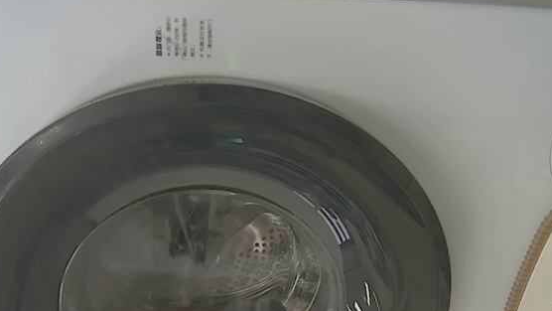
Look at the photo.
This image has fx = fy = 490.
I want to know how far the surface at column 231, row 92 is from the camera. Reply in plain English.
Along the camera's viewing axis, the surface at column 231, row 92 is 0.384m out.
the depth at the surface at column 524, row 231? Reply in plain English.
The distance from the camera to the surface at column 524, row 231 is 0.498m.
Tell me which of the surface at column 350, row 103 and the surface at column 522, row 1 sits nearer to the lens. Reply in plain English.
Between the surface at column 522, row 1 and the surface at column 350, row 103, the nearer to the camera turns out to be the surface at column 350, row 103.
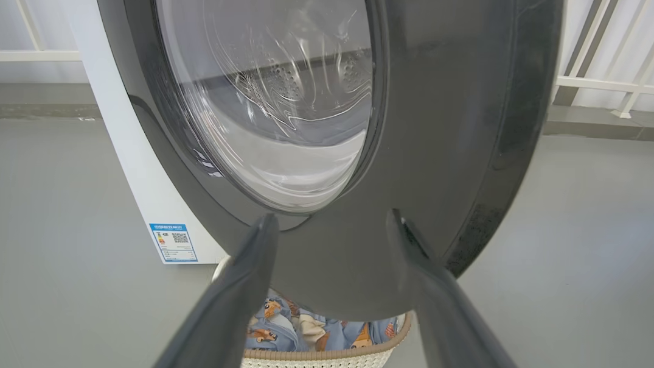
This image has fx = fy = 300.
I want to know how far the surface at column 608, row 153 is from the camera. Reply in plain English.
Along the camera's viewing axis, the surface at column 608, row 153 is 1.155m out.
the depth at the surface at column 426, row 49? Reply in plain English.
The distance from the camera to the surface at column 426, row 49 is 0.119m.
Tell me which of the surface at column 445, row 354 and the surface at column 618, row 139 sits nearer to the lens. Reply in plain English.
Between the surface at column 618, row 139 and the surface at column 445, row 354, the nearer to the camera turns out to be the surface at column 445, row 354.
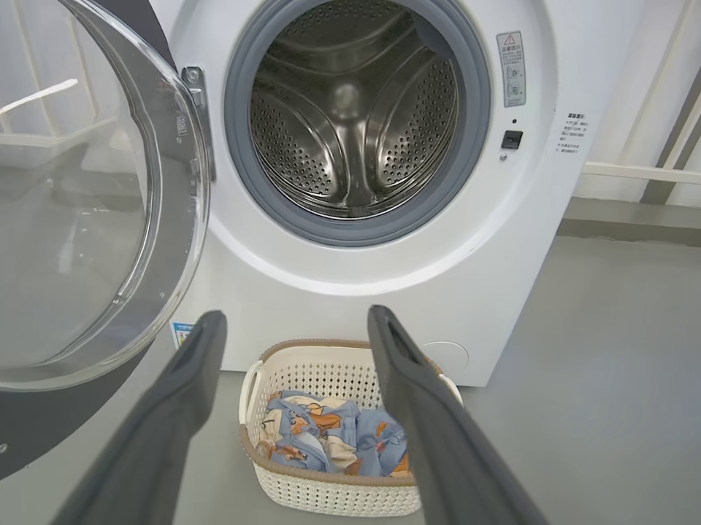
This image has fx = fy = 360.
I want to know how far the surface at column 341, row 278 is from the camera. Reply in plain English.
Along the camera's viewing axis, the surface at column 341, row 278 is 0.561m out.
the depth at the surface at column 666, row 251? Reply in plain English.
The distance from the camera to the surface at column 666, row 251 is 1.324m.
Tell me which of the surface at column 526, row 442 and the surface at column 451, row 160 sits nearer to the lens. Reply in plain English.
Between the surface at column 451, row 160 and the surface at column 526, row 442, the nearer to the camera turns out to be the surface at column 451, row 160.
